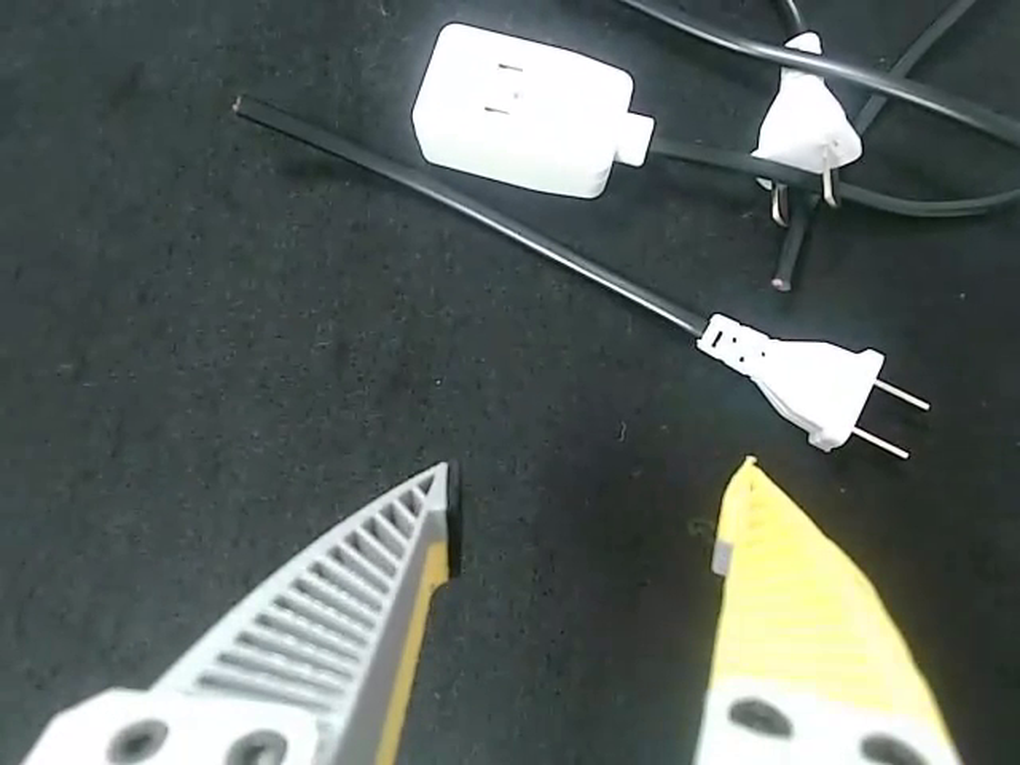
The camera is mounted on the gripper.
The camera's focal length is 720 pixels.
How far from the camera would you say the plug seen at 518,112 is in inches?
Roughly 7 inches.
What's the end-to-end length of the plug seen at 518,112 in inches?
Roughly 2 inches.
